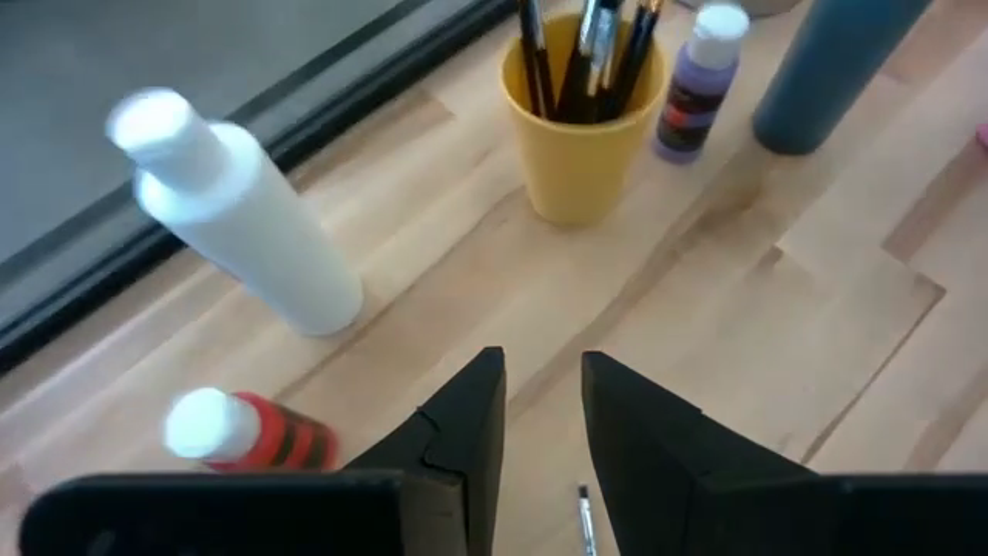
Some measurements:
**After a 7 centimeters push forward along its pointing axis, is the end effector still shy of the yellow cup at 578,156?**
Yes

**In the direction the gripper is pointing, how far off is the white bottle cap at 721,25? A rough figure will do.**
Estimated 18 centimeters.

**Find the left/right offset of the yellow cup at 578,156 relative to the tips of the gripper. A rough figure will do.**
3 centimeters right, approximately.

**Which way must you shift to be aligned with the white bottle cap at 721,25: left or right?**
For the white bottle cap at 721,25, it's right.

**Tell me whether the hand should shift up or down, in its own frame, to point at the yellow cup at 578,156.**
Shift up.

